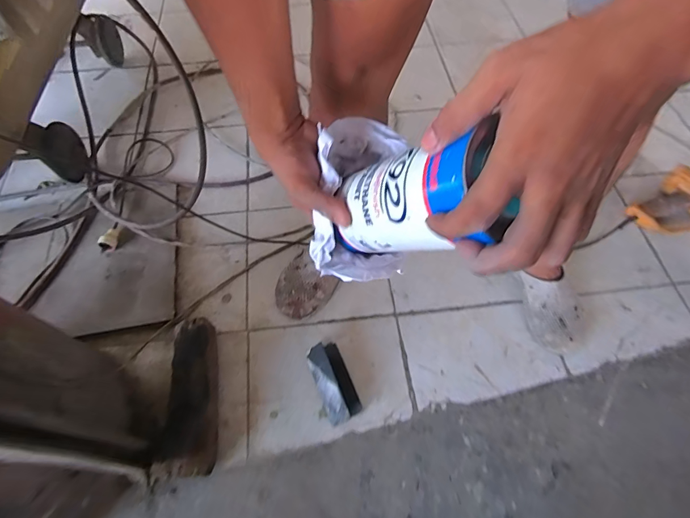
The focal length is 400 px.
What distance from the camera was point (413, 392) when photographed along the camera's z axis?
0.744 m

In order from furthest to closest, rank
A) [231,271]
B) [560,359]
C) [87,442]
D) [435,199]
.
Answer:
1. [231,271]
2. [560,359]
3. [87,442]
4. [435,199]

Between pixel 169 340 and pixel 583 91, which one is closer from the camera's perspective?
pixel 583 91

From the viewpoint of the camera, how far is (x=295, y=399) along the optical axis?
0.736 m

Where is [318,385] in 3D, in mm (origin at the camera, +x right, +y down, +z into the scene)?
(-49, 234, 734)

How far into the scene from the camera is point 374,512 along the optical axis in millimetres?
653

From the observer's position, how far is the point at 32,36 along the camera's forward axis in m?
0.851

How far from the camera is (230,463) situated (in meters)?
0.684

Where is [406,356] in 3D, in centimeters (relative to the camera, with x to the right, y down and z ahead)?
(12.1, 19.3, 78.1)

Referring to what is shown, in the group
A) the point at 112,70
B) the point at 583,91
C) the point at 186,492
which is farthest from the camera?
the point at 112,70

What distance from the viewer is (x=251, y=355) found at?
780 mm

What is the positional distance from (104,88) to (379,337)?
1.178m

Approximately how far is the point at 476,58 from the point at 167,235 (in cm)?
107.3

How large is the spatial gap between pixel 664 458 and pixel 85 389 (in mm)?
978

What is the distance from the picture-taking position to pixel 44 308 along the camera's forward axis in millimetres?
795

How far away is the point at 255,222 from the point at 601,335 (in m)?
0.790

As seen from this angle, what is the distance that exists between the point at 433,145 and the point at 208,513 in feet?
2.223

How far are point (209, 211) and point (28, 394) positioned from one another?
1.893 ft

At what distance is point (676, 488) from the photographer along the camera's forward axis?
0.690 meters

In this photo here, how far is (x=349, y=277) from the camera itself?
402mm

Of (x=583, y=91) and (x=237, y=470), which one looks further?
(x=237, y=470)

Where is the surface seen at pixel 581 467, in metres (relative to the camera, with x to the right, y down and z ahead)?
(0.413, 0.364, 0.693)

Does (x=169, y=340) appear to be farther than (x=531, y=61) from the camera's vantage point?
Yes
